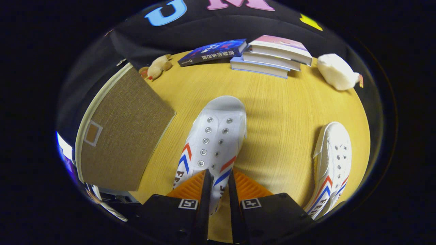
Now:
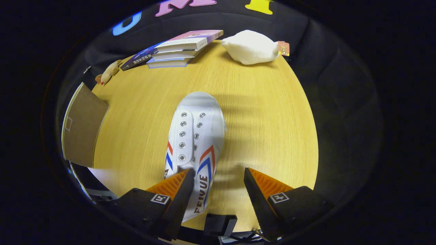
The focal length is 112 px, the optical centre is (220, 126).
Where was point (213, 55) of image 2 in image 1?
[305, 72]
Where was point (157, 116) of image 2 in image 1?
[287, 142]
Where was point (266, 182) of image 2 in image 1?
on the gripper
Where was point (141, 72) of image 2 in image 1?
[219, 72]
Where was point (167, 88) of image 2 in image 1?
[285, 104]
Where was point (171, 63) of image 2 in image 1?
[270, 70]
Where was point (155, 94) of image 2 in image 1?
[271, 109]
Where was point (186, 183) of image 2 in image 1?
on the gripper
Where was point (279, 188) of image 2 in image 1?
on the gripper
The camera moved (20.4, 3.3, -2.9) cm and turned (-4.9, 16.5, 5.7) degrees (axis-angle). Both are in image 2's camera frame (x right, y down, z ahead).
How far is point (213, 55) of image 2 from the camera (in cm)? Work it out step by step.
In image 1: (305, 72)
Lens distortion: too large to triangulate
Estimated depth ≈ 31.9 cm
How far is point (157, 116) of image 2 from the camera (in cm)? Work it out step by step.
In image 1: (287, 142)
Lens distortion: too large to triangulate
Estimated depth ≈ 21.8 cm
